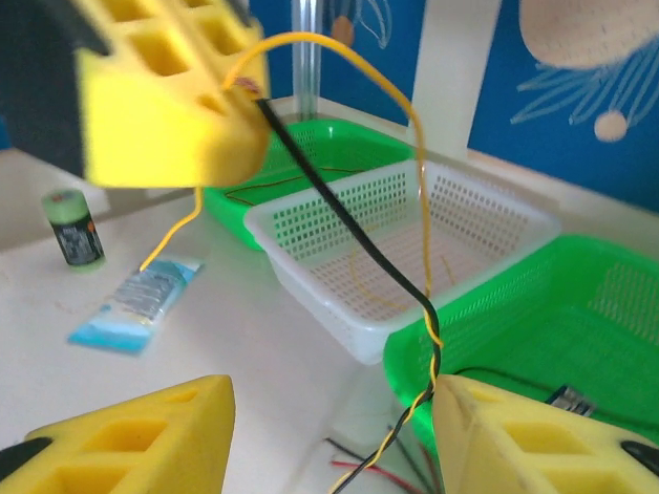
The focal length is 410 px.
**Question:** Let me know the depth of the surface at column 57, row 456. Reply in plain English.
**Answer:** That's 6.0 centimeters.

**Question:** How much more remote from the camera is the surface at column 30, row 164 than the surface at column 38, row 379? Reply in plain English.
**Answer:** by 20.5 centimeters

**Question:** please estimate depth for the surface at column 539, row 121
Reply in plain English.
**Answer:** Approximately 58.0 centimeters.

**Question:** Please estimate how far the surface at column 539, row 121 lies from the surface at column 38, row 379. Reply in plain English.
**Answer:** I'd say 70.0 centimeters.

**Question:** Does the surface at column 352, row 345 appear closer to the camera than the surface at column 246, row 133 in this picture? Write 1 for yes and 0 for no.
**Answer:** 0

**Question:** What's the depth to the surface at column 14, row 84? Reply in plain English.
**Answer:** That's 9.2 centimeters.

